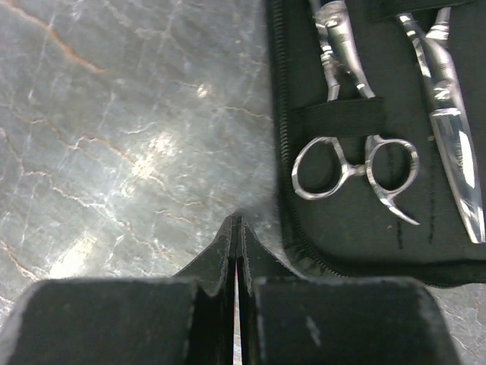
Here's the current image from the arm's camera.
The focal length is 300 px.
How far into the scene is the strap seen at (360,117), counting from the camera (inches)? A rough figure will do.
5 inches
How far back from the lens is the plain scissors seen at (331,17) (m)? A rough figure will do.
0.12 meters
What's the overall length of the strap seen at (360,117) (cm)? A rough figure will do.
4 centimeters
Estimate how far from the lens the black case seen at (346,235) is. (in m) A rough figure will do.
0.15 meters
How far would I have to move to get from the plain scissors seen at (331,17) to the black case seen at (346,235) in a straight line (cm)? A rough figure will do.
10 centimeters
